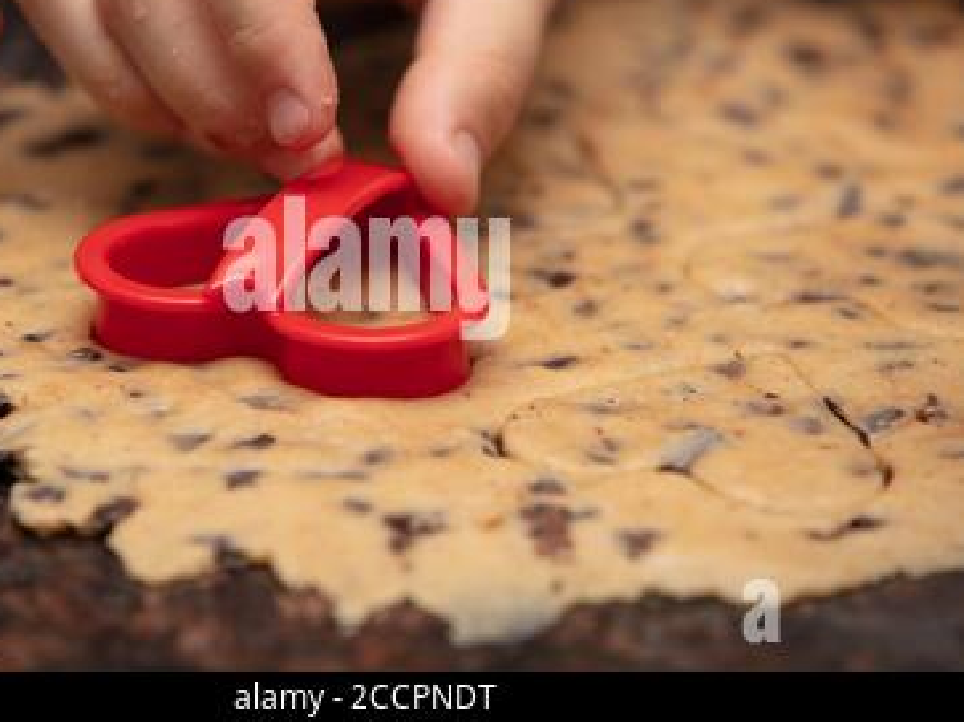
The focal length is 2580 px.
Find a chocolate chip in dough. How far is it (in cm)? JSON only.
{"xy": [65, 142], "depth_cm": 44.1}
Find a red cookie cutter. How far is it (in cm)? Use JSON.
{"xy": [301, 346], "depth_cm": 35.5}
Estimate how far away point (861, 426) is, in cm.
35.2
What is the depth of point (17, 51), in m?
0.482
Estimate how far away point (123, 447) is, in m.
0.345
